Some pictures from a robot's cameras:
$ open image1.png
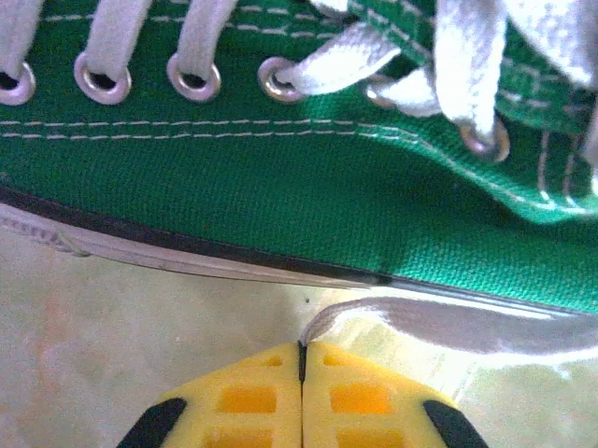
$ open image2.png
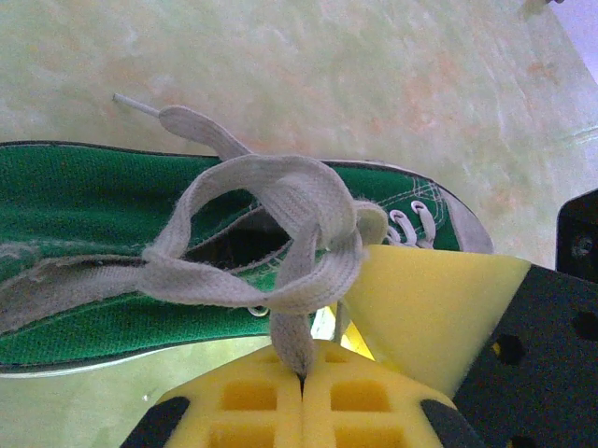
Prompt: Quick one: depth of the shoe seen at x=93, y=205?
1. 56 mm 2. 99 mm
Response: 2. 99 mm

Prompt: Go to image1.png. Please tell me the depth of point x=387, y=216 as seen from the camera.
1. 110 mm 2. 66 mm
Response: 2. 66 mm

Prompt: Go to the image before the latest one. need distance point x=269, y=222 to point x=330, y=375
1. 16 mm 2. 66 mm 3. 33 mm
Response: 3. 33 mm

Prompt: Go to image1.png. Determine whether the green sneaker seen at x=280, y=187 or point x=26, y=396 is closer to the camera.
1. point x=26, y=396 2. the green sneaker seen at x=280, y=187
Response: 2. the green sneaker seen at x=280, y=187

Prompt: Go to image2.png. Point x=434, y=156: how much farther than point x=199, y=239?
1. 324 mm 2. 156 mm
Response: 2. 156 mm

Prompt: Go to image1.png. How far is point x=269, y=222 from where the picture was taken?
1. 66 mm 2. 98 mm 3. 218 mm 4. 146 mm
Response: 1. 66 mm

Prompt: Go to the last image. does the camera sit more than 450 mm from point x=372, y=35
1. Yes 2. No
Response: 2. No

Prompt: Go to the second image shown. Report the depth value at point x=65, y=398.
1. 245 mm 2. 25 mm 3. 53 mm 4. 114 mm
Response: 4. 114 mm

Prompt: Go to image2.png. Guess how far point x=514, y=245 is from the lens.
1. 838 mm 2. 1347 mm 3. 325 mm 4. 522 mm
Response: 3. 325 mm

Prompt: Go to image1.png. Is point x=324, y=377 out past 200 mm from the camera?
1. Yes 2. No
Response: 2. No

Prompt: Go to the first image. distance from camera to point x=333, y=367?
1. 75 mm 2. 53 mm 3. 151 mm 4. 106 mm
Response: 1. 75 mm

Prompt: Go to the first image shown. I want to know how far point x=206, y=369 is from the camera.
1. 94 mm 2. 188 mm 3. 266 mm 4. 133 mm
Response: 1. 94 mm

